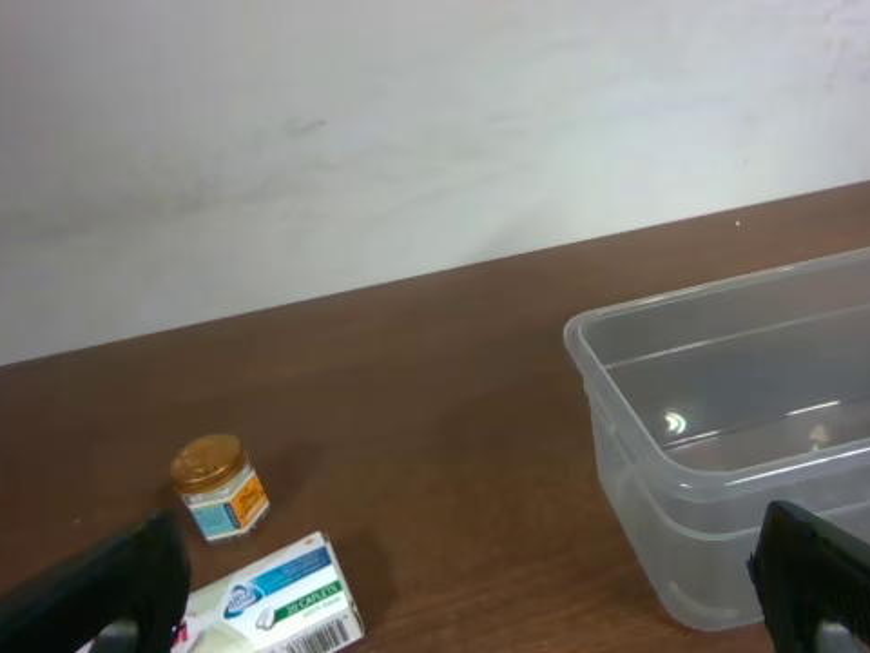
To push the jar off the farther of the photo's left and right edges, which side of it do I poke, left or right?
left
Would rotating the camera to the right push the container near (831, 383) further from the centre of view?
no
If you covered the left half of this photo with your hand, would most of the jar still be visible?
no
